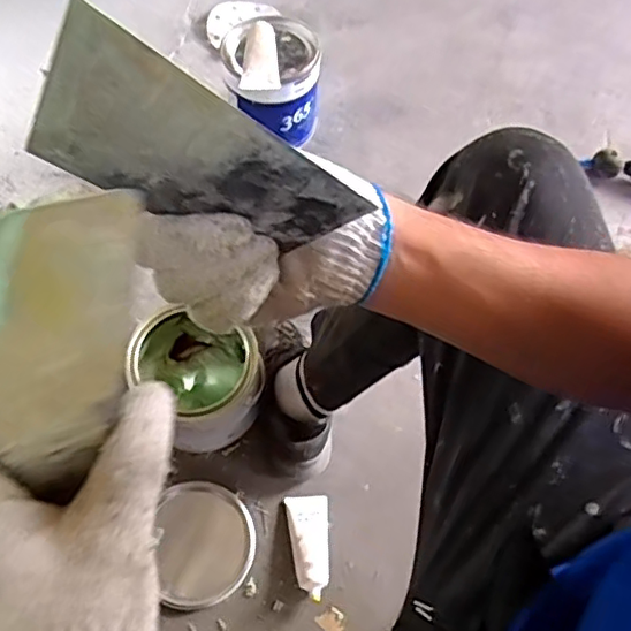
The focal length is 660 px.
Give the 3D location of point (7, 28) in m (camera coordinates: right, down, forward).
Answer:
(-0.596, -0.556, 1.271)

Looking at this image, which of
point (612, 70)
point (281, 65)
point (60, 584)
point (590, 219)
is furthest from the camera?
point (612, 70)

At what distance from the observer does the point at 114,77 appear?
21.4 centimetres

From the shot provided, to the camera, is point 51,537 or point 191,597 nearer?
point 51,537

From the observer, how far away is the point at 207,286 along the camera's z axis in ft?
0.961

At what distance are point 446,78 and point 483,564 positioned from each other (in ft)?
3.190

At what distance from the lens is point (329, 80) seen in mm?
1191

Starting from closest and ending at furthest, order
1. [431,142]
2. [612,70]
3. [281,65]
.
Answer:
[281,65]
[431,142]
[612,70]

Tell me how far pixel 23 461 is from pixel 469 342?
0.238 meters

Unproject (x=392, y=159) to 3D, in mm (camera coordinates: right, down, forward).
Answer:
(130, -265, 1134)

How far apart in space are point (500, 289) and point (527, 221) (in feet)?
0.616

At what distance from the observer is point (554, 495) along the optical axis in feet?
1.520

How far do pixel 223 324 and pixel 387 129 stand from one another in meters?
0.936

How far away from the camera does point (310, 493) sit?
85.2cm

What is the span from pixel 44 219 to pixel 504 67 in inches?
47.55

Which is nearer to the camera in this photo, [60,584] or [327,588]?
[60,584]

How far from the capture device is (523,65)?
49.31 inches

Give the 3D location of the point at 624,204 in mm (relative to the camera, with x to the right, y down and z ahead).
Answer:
(500, -180, 1090)

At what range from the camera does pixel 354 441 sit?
2.932 ft

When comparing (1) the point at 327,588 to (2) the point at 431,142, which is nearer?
(1) the point at 327,588

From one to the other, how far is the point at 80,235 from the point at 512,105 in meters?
1.143

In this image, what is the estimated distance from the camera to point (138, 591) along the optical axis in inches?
9.34

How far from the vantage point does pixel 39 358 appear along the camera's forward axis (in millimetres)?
224
